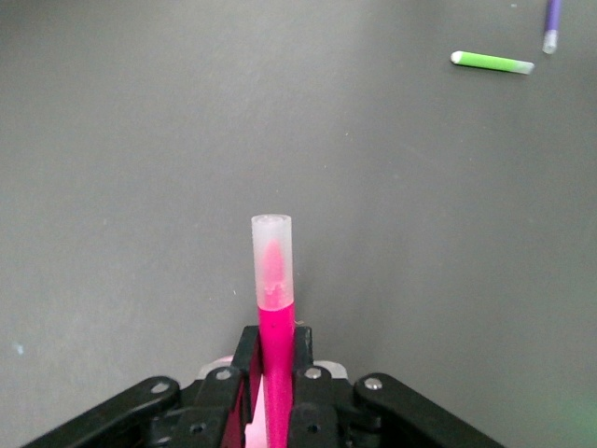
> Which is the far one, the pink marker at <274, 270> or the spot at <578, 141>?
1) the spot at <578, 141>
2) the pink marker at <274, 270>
1) the spot at <578, 141>
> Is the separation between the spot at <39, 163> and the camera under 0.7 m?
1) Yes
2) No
1) Yes
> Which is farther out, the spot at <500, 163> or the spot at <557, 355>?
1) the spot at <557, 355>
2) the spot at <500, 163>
2) the spot at <500, 163>
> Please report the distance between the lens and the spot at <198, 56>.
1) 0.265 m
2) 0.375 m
2) 0.375 m
